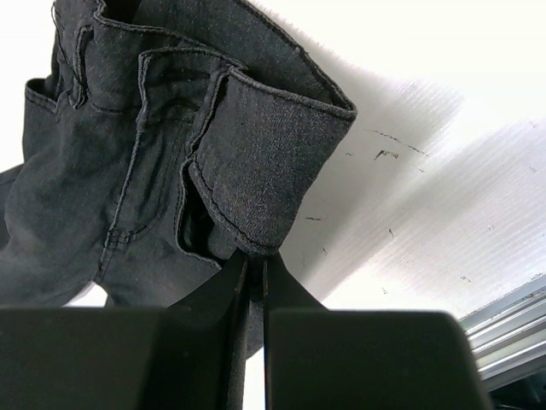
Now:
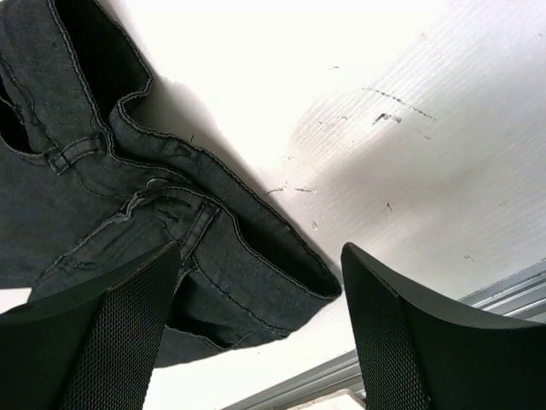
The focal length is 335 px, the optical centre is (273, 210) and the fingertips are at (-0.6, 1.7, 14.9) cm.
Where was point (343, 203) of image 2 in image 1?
[349, 230]
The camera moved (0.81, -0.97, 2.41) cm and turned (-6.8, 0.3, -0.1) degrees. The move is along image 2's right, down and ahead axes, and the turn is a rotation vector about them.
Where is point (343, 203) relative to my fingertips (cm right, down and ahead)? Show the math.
In image 1: (349, 230)
Lens distortion: small
Corrected for the turn = (349, 230) rotated by (6.8, -0.3, 0.1) degrees = (347, 190)
Shift in y = 190 - 203 = -13 px
Pixels from centre = 190 - 210 = -20 px
Depth = (focal length * move down - pixels from centre * move ahead) / shift = (335 * (-0.97) - (-20) * 2.41) / (-13) = (-324.95 - (-48.2)) / (-13) = -276.75 / (-13) = 21.3 cm
Right of the camera = (x - centre x) * depth / focal length = (343 - 273) * 21.3 / 335 = 4.5 cm
Down from the camera = (y - centre y) * depth / focal length = (203 - 210) * 21.3 / 335 = -0.4 cm
From the fingertips = (right, down, depth) - fingertips = (4.5, -0.4, 21.3) - (-0.6, 1.7, 14.9) = (5.1, -2.1, 6.4) cm
Between the fingers? no
